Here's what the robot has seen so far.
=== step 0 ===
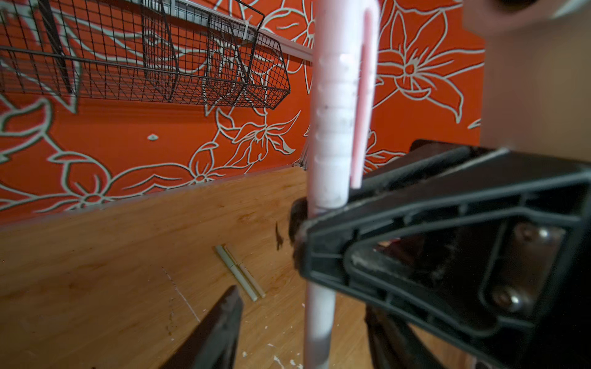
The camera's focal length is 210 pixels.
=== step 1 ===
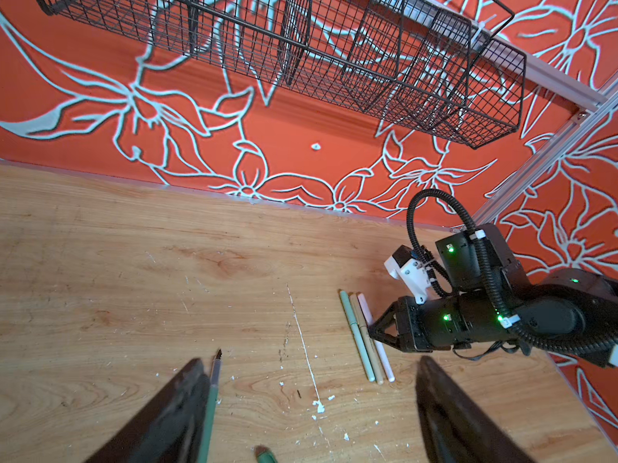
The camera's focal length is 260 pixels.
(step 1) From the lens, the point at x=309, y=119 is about 19.3 inches away.
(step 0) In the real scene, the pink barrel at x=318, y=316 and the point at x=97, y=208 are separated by 23.0 inches, point to point.
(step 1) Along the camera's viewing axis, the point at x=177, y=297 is 14.8 inches out.
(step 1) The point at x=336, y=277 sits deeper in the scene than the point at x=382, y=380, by 4.4 inches.
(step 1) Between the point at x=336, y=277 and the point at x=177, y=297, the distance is 10.9 inches.
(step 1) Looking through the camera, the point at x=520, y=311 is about 10.4 inches away.
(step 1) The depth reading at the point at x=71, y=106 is 15.9 inches.
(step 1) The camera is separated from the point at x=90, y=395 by 11.0 inches.
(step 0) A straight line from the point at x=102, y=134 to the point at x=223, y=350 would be 20.2 inches long.
